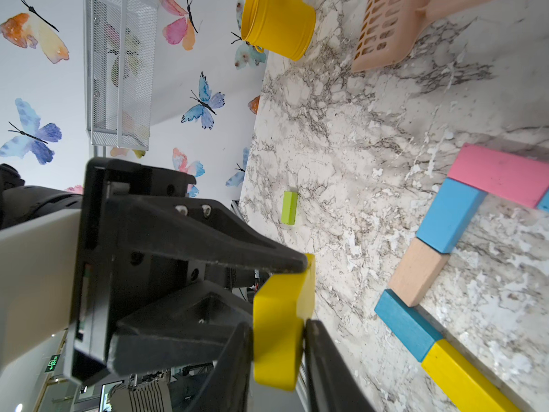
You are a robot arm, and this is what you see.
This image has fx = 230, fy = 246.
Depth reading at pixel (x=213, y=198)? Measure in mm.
785 mm
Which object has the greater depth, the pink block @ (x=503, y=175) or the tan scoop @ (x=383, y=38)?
The tan scoop
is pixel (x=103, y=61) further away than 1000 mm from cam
No
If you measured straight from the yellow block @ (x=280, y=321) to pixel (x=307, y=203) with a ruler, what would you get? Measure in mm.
343 mm
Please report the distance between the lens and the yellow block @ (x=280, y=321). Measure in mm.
80 mm
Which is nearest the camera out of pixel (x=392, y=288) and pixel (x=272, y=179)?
Pixel (x=392, y=288)
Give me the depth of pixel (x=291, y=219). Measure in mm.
447 mm
